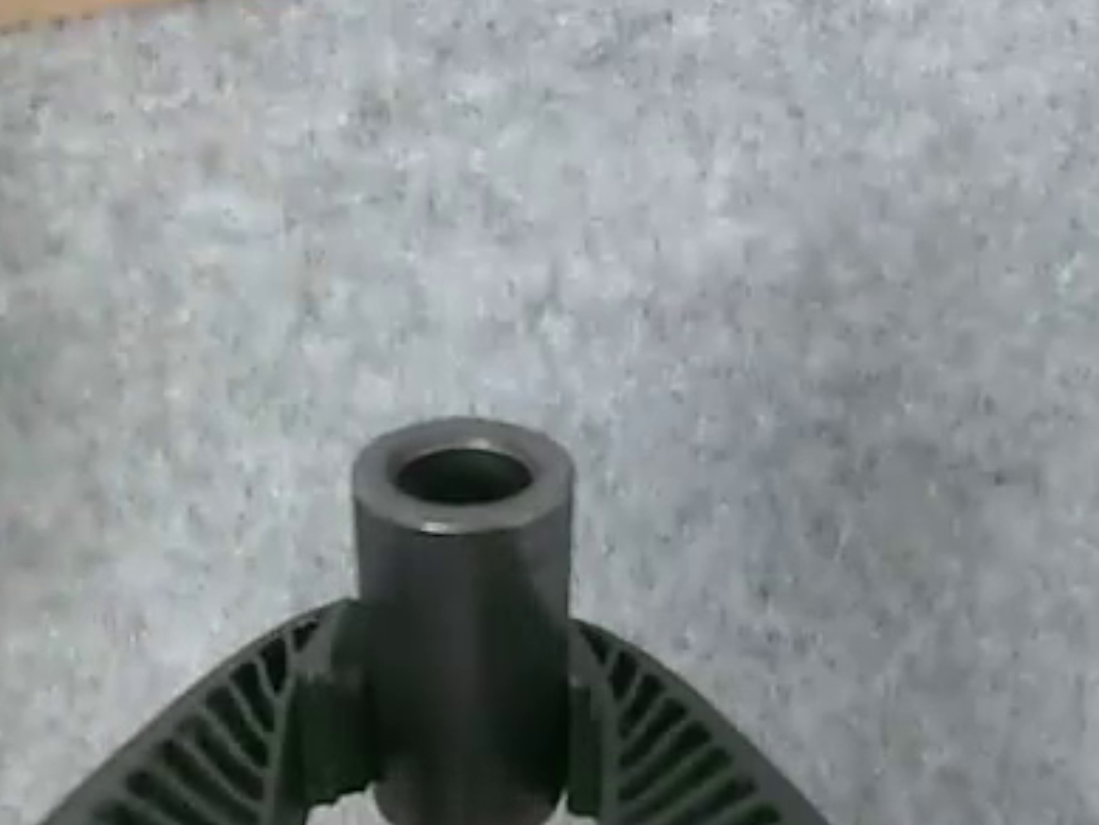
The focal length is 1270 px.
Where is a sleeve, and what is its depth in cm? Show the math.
Location: (461, 566)
Edges: (371, 634), (566, 634)
Size in the image = 566 - 371 = 195 px
Physical size ≈ 1.8 cm
Distance from the camera = focal length * physical size / size in the image = 1270 * 1.8 / 195 = 11.7 cm
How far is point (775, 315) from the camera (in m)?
0.289
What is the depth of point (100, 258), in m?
0.300
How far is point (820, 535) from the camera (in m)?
0.272
